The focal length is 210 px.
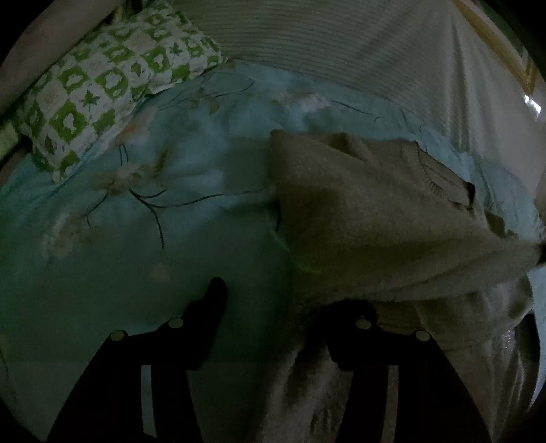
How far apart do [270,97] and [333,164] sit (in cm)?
13.7

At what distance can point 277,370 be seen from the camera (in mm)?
90

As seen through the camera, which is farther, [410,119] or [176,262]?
[410,119]

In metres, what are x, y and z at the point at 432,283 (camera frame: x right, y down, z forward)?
(0.094, 0.032, 0.093)

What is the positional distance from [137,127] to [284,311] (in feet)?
0.824

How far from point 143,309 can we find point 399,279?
141 mm

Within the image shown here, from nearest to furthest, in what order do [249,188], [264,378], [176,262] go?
[264,378] < [176,262] < [249,188]

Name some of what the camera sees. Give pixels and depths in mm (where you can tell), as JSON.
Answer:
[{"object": "green-and-white patterned pillow", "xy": [102, 84]}, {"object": "striped sheet", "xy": [340, 44]}, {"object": "light blue floral bed cover", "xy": [135, 203], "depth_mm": 135}, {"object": "beige knit sweater", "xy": [368, 218], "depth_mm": 119}]

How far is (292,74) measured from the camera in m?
0.298

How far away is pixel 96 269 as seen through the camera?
4.13 inches

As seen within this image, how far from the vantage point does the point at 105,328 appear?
3.41 inches

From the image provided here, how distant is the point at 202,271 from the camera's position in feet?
0.389

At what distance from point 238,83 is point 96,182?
212 millimetres

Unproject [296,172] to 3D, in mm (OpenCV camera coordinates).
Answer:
(19, -41, 151)

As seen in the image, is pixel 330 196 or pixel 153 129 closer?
pixel 330 196

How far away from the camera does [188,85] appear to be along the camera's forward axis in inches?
9.10

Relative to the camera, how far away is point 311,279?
0.108m

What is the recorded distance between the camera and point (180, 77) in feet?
0.767
